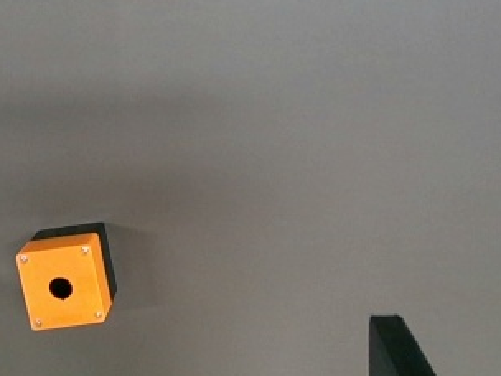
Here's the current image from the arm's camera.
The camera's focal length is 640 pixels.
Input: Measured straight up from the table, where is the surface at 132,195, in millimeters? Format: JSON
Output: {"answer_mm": 0}
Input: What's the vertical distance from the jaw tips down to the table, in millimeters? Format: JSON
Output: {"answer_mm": 465}
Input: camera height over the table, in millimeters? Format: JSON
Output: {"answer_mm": 617}
